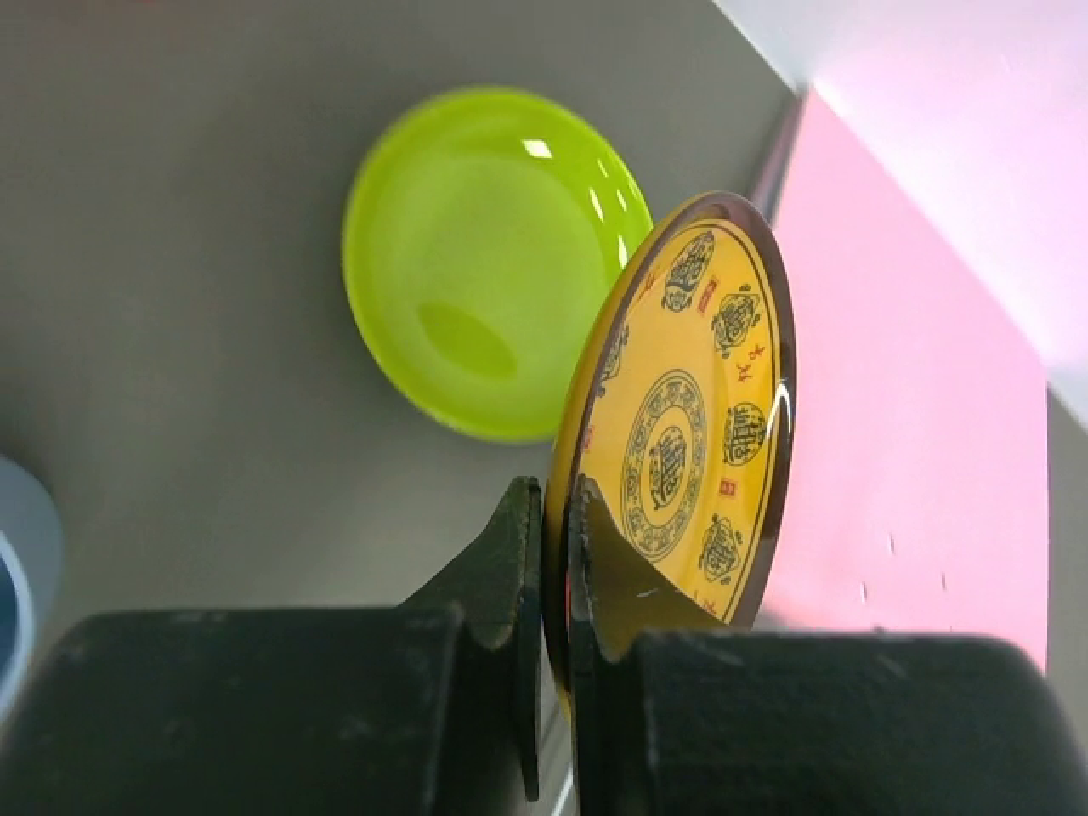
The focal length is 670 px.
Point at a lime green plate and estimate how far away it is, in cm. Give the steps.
Pixel: (497, 220)
Opposite edges: (411, 398), (550, 103)
Size in the image = sqrt((550 - 411)**2 + (398 - 103)**2) = 326 px
Real size ~ 14.3 cm
Depth = focal length * real size / size in the image = 670 * 14.3 / 326 = 29.4 cm
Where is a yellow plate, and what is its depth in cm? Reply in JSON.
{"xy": [677, 420], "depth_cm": 19.2}
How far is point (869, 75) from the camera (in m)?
0.356
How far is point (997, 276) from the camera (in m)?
0.448
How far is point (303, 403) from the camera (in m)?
0.269
